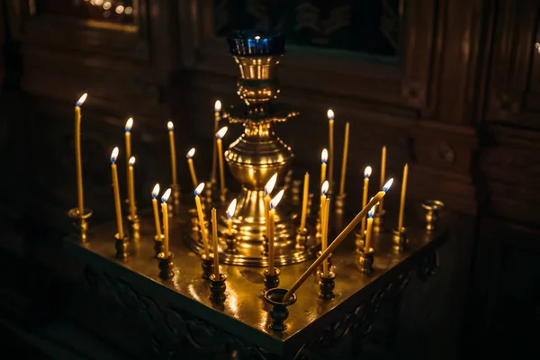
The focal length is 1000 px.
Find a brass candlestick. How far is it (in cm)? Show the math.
Location: (259, 154)
Endpoints: (254, 31), (263, 265)
Span in the image = √((263 - 254)² + (265 - 31)²) = 234 px
Real span ≈ 33.4 cm
Distance = focal length × real span / span in the image = 1000 × 33.4 / 234 = 142.7 cm
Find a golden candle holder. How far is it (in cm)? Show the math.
Location: (278, 307)
Endpoints: (278, 287), (279, 330)
Span in the image = √((279 - 278)² + (330 - 287)²) = 43 px
Real span ≈ 5.2 cm
Distance = focal length × real span / span in the image = 1000 × 5.2 / 43 = 120.9 cm
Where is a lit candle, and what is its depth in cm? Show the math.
Location: (78, 155)
Endpoints: (78, 99), (81, 217)
Span in the image = √((81 - 78)² + (217 - 99)²) = 118 px
Real span ≈ 17.0 cm
Distance = focal length × real span / span in the image = 1000 × 17.0 / 118 = 144.1 cm
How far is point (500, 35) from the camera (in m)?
1.46
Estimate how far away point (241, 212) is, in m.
1.48
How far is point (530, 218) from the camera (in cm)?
149.9
